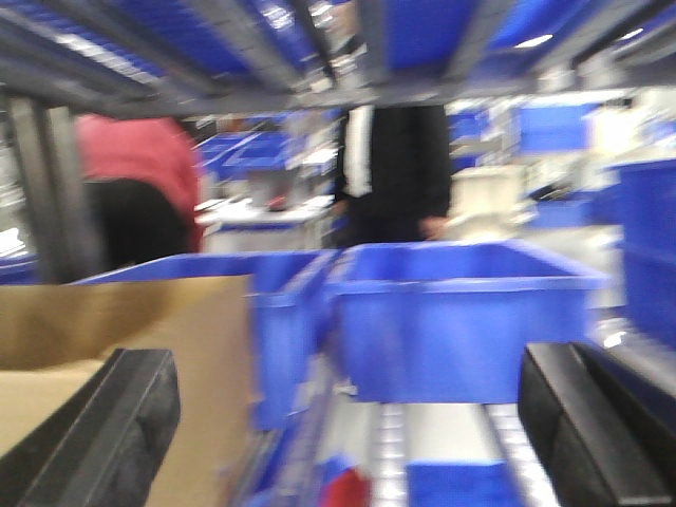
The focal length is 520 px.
Give your best guess for how wide the blue bin seen at (437,317) is. Answer: 0.323 m
How far does the camera sit from the blue bin seen at (437,317)? Answer: 0.693 m
